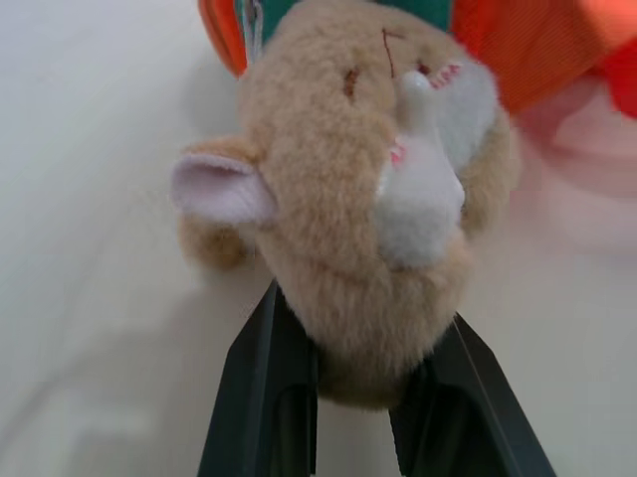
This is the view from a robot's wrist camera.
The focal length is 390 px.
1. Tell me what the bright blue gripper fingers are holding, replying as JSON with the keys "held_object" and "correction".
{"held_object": "tan plush toy", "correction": "The gripper fingers are black, not bright blue."}
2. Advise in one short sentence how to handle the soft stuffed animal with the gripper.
Squeeze its soft body gently but firmly, and avoid pulling on the ear.
3. Find the distance between point x=269, y=114 and point x=424, y=121. (Unit: mm) Use a full sentence.
The distance of point x=269, y=114 from point x=424, y=121 is about 28 mm.
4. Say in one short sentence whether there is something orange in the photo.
Yes, there is something orange near the top of the photo.
5. Say how far the tan plush toy at x=363, y=199 is from point x=452, y=259. (Unit: mm) Use a full sentence.
The actual distance between the tan plush toy at x=363, y=199 and point x=452, y=259 is close to 18 mm.
